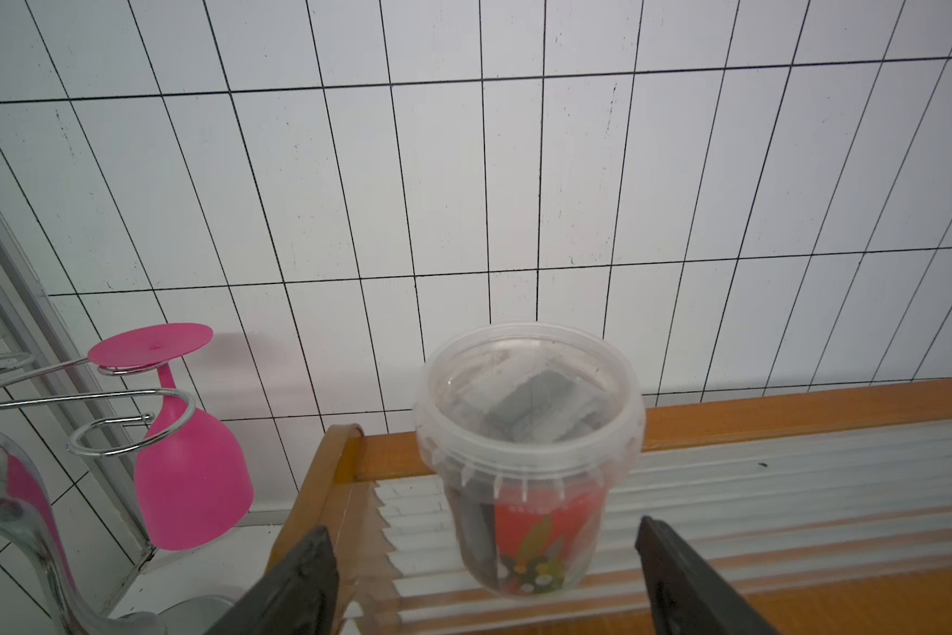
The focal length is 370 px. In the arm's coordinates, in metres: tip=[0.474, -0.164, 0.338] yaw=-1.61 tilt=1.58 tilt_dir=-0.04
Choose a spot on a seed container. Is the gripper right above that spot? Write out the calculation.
Seed container: at (530, 453)
Where the gripper would land: (479, 537)
Offset right in the picture ≈ 0.013 m
Offset up in the picture ≈ 0.005 m
Picture right, in the arm's axes = (cos(yaw), sin(yaw)) = (cos(-1.61), sin(-1.61)) = (-0.039, -0.999)
Picture up, in the arm's axes = (-sin(yaw), cos(yaw)) = (0.999, -0.039)
Move = offset right × picture right + offset up × picture up = 0.013 × (-0.039, -0.999) + 0.005 × (0.999, -0.039) = (0.004, -0.013) m
Goal = tip + move = (0.474, -0.164) + (0.004, -0.013) = (0.478, -0.177) m
Length of the move = √(0.004² + (-0.013)²) = 0.014 m
Lined up (within 0.02 m)? 0.014 < 0.02, so yes
